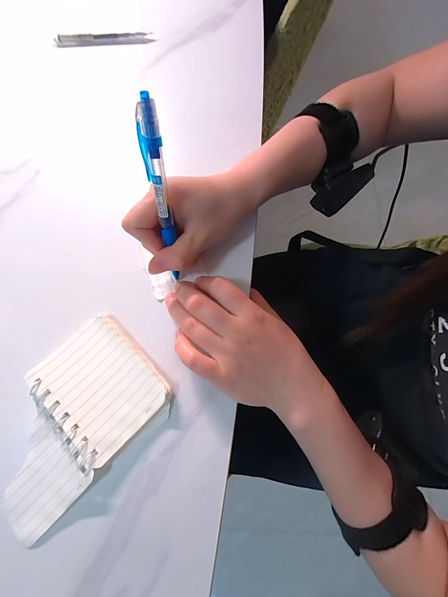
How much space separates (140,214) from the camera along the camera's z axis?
18.2cm

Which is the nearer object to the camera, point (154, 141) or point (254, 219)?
point (154, 141)

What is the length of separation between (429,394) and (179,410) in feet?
0.918

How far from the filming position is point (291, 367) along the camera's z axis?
19.7 centimetres

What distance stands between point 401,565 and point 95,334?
1.041 feet

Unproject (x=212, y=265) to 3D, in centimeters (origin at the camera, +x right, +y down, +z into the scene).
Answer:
(-1.2, -3.3, 24.2)

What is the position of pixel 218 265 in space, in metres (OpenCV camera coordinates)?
(-0.006, -0.033, 0.243)

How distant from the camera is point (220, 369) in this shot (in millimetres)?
188

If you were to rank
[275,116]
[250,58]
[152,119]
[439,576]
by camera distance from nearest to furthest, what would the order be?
[152,119] → [439,576] → [250,58] → [275,116]

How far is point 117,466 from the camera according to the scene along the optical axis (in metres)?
0.195

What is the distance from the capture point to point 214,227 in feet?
0.681

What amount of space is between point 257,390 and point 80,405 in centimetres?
14.7

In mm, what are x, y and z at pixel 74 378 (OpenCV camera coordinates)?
(-128, 69, 208)

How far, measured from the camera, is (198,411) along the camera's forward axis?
20.5 cm

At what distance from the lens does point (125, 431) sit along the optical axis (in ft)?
0.643

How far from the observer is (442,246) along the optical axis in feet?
1.740

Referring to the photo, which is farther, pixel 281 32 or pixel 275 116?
pixel 275 116

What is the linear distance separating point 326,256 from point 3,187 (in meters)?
0.487

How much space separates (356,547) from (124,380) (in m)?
0.245

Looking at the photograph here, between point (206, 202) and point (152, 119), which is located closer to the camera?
point (152, 119)

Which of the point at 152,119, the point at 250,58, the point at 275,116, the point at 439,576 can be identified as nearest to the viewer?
the point at 152,119

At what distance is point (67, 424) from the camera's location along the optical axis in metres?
0.196

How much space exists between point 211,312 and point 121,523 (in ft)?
0.580
